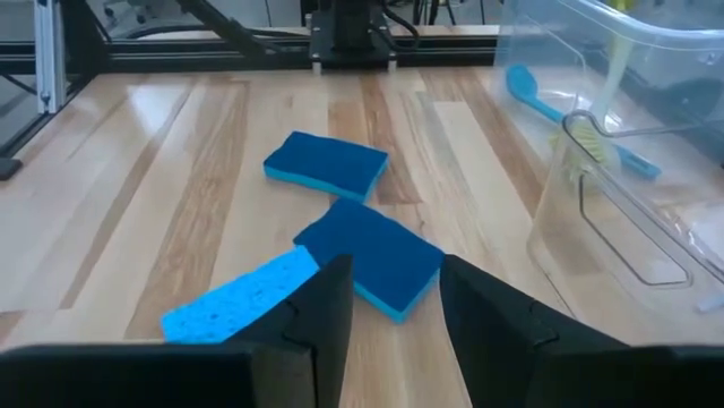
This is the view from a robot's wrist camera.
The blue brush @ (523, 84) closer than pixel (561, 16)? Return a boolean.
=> false
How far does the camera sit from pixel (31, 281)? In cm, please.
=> About 26.9 cm.
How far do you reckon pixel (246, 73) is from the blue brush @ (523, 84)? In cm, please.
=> About 38.6 cm.
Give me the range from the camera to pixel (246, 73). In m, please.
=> Looks like 0.545 m.
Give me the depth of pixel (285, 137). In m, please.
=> Depth: 0.422 m.
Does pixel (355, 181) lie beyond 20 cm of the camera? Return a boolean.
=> true
